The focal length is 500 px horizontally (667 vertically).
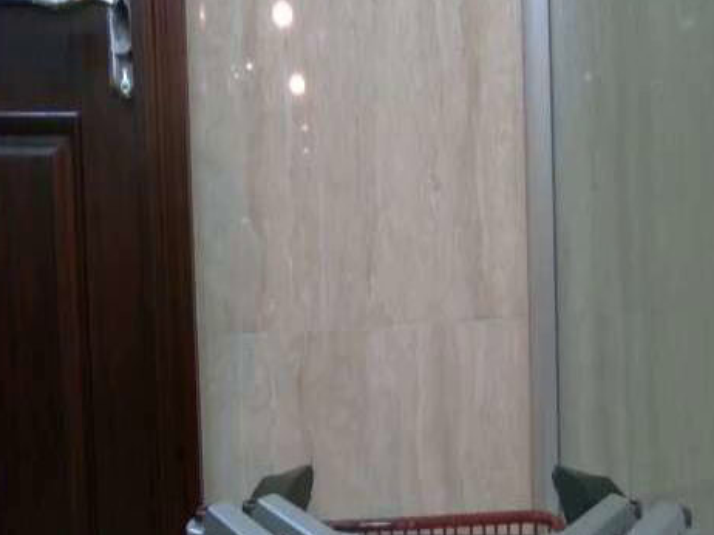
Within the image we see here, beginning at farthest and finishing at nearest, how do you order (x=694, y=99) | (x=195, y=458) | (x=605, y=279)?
(x=195, y=458), (x=605, y=279), (x=694, y=99)

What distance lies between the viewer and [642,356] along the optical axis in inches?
20.28

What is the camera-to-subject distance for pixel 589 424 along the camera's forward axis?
0.615 m

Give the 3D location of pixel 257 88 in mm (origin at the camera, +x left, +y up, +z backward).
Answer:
(137, 185, -736)

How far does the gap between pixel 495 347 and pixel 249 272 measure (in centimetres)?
36.4

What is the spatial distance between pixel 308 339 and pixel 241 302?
0.325 feet

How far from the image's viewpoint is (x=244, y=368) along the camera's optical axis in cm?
71.8

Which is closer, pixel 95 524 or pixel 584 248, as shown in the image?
pixel 584 248

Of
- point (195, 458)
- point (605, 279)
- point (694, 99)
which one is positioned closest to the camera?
point (694, 99)

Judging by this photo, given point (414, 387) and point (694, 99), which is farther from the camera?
point (414, 387)

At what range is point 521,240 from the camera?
2.432 feet

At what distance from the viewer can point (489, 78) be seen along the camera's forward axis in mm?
752

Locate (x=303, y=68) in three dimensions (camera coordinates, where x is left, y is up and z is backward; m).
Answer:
(0.074, 0.209, -0.740)

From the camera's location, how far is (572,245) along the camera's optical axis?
0.670m

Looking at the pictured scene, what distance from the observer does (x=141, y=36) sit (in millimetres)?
729

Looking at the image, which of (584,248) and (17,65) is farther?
(17,65)

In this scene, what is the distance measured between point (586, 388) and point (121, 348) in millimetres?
681

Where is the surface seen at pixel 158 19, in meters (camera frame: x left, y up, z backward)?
(0.263, 0.247, -0.722)

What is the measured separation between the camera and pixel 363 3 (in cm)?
74.9

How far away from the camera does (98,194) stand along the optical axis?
81.1 centimetres

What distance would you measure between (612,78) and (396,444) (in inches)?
18.04

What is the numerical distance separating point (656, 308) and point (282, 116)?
1.688 feet

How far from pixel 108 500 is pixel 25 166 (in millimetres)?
395
